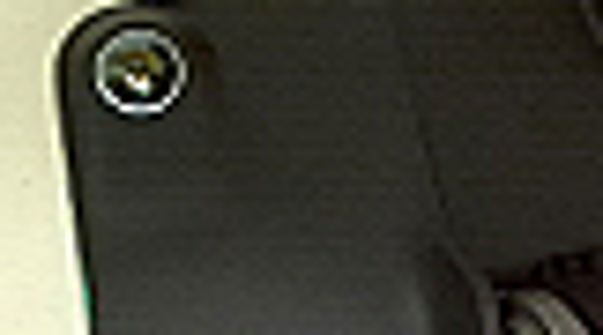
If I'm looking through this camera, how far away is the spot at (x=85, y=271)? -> 42.0 cm
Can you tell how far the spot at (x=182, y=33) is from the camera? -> 44.6 cm
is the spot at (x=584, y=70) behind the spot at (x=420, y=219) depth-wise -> Yes
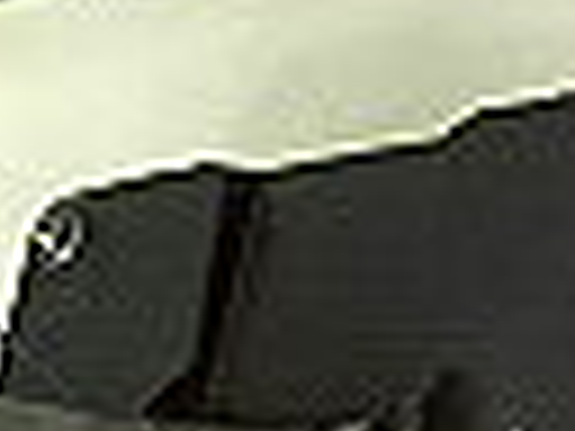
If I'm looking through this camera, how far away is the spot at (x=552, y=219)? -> 51.5 cm
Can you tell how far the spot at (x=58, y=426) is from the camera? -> 27.3 cm
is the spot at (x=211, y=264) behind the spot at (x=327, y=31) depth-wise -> No
